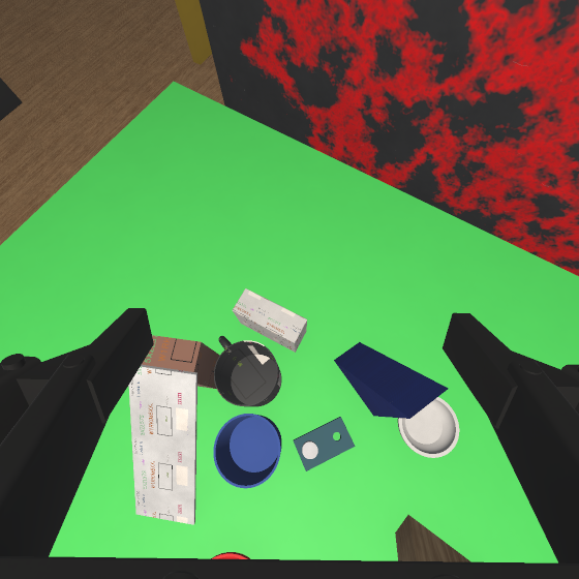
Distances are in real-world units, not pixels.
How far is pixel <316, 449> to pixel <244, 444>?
~109mm

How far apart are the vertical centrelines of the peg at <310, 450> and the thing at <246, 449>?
~81mm

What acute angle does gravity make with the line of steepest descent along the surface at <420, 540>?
~22°

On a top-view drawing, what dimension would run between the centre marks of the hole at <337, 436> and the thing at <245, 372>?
~147mm

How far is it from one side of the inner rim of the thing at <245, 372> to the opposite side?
~80mm

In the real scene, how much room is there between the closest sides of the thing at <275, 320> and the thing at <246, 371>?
~26mm

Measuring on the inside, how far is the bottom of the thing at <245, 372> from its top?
~101mm

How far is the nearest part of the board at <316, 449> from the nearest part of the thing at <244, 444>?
~16mm

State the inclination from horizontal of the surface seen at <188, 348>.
~0°

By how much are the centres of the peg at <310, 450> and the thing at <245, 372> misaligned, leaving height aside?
~128mm

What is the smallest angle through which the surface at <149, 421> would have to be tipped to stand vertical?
~53°

